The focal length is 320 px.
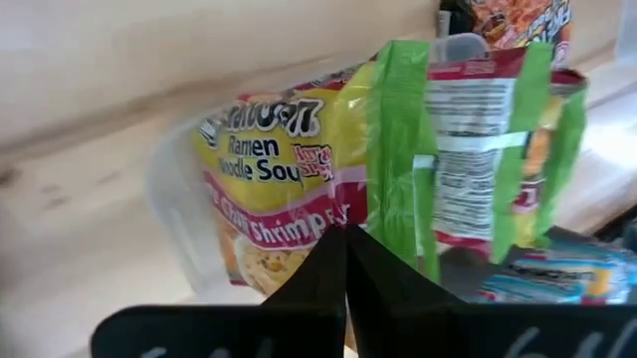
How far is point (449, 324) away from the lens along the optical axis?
41mm

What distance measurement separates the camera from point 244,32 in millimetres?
198

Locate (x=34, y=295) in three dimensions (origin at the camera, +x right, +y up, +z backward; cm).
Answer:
(-17.4, -7.1, -19.8)

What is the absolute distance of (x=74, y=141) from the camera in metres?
0.18

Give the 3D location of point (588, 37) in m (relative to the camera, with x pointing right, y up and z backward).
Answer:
(0.295, 0.156, -0.346)

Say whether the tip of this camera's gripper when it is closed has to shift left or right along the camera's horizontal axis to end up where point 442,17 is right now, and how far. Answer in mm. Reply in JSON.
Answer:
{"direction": "right", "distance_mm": 90}

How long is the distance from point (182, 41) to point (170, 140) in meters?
0.06

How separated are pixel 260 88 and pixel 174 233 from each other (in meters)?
0.12

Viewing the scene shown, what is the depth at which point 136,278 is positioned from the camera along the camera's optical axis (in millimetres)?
223

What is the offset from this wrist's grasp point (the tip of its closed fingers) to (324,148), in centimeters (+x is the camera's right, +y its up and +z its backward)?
(-0.7, 3.1, -1.6)

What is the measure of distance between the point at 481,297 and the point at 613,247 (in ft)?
0.50

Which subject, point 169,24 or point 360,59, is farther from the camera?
point 360,59

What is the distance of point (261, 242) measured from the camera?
0.512 ft

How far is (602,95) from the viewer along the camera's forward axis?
39.9 cm

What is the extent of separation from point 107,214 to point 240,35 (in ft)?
0.45

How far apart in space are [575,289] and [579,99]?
9.94 inches

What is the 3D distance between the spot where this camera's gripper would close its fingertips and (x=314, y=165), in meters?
0.03

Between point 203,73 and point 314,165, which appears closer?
point 314,165

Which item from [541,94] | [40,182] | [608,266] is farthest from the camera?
[608,266]

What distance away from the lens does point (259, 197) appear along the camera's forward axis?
14.9 centimetres

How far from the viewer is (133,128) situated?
0.624 ft

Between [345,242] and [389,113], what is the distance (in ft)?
0.19

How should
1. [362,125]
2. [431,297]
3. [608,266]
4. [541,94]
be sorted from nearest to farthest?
1. [431,297]
2. [362,125]
3. [541,94]
4. [608,266]

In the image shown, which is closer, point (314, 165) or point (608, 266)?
point (314, 165)

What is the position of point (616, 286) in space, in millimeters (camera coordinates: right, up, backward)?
(297, -104, -316)

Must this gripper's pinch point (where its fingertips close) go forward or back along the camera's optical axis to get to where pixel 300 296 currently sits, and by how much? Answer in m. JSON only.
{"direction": "back", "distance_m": 0.049}

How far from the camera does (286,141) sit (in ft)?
0.44
